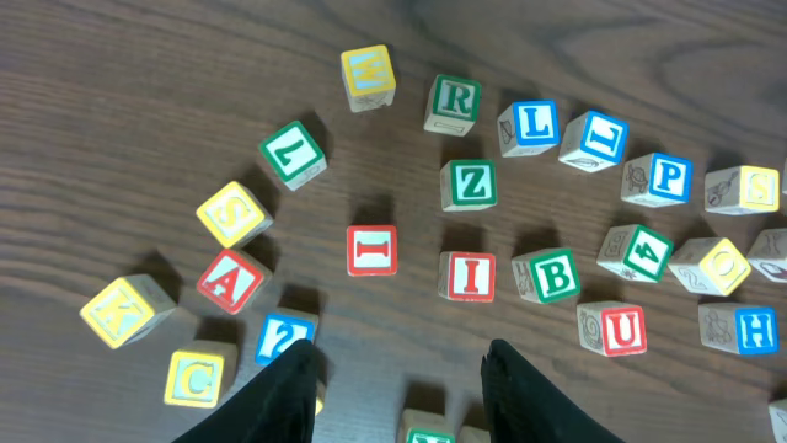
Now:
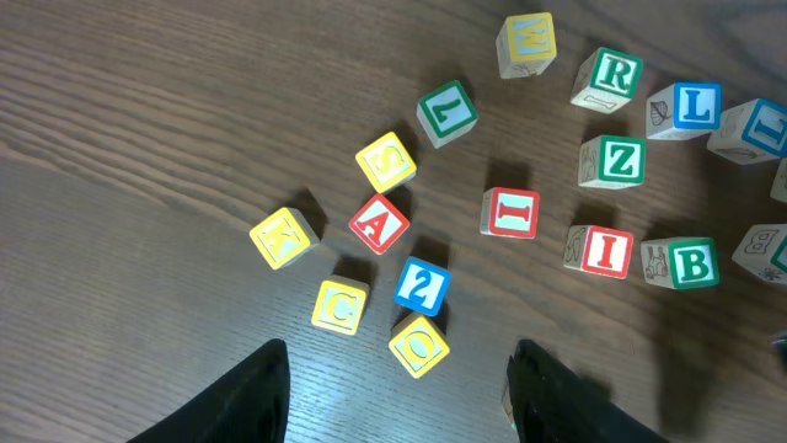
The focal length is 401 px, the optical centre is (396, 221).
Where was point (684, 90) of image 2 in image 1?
[522, 108]
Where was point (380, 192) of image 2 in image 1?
[228, 246]
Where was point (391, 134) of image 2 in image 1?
[233, 184]
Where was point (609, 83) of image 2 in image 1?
[451, 108]
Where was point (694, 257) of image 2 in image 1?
[554, 269]
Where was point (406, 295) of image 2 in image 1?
[268, 354]
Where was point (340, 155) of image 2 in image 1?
[189, 210]
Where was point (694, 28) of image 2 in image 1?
[530, 49]
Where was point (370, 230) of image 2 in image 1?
[221, 289]
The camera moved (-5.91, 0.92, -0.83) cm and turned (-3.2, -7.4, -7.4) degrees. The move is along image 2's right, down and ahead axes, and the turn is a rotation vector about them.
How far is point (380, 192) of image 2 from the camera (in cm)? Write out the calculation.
Match in image 1: (228, 246)
Lens distortion: small
Corrected for the turn = (228, 246) rotated by (3.2, 7.4, 7.4) degrees = (286, 205)
Shift in x = 286 - 380 = -94 px
Pixels from centre = 286 - 396 = -110 px
Depth = (focal length · move right - pixels from centre · move ahead) / shift = (401 · (-5.91) - (-110) · (-0.83)) / (-94) = (-2369.91 - 91.3) / (-94) = -2461.21 / (-94) = 26.2 cm
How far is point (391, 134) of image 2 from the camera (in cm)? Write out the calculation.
Match in image 1: (233, 184)
Lens distortion: small
Corrected for the turn = (233, 184) rotated by (3.2, 7.4, 7.4) degrees = (297, 147)
Shift in x = 297 - 391 = -94 px
Pixels from centre = 297 - 396 = -99 px
Depth = (focal length · move right - pixels from centre · move ahead) / shift = (401 · (-5.91) - (-99) · (-0.83)) / (-94) = (-2369.91 - 82.17) / (-94) = -2452.08 / (-94) = 26.1 cm
